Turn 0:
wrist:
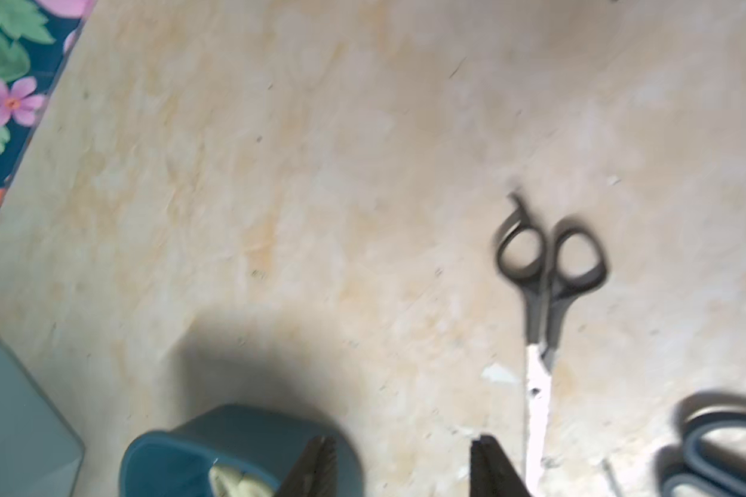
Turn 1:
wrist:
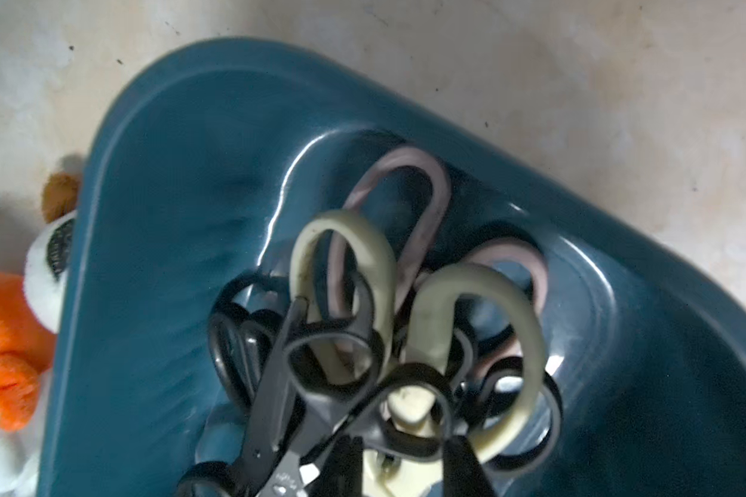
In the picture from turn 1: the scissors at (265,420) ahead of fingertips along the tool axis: 3.3 centimetres
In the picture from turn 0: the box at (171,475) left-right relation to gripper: left
